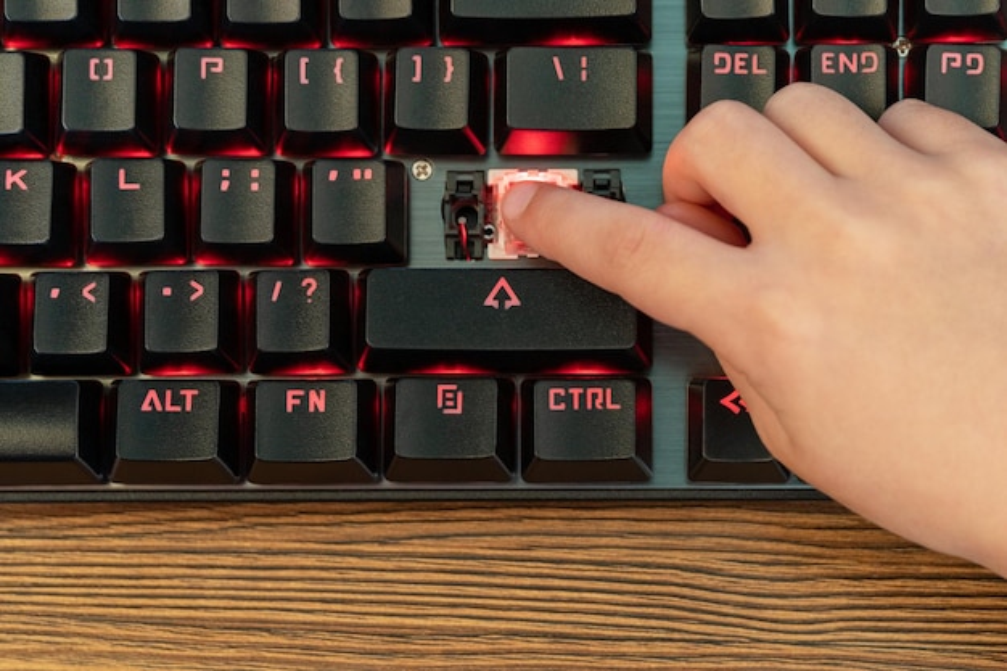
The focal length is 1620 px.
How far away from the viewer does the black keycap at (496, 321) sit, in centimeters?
Approximately 28.2 centimeters.
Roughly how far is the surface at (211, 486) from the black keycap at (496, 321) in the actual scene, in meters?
They're about 0.058 meters apart.
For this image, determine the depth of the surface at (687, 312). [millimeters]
The surface at (687, 312) sits about 269 millimeters away.
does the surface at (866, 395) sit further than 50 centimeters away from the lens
No.
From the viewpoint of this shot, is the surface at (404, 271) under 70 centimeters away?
Yes.
